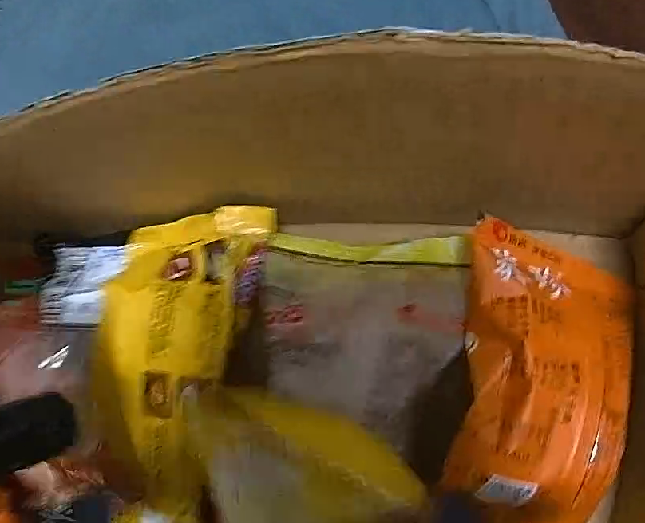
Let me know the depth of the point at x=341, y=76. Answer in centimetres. 11.3 centimetres.
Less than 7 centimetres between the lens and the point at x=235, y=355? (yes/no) No.
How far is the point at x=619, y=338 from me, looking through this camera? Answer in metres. 0.141 metres.
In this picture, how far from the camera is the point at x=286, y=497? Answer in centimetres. 12.0 centimetres.
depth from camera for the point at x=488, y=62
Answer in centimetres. 10.1 centimetres.
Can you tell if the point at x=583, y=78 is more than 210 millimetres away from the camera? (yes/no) No.
